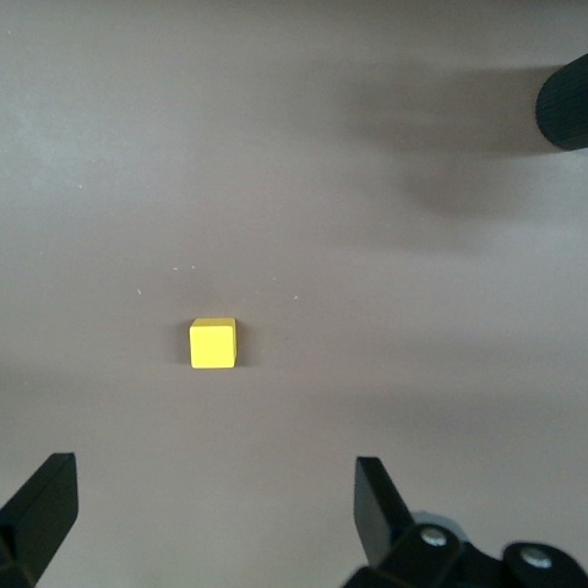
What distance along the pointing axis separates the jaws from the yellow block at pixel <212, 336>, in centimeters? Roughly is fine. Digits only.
38

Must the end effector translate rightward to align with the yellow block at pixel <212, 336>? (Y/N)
N.

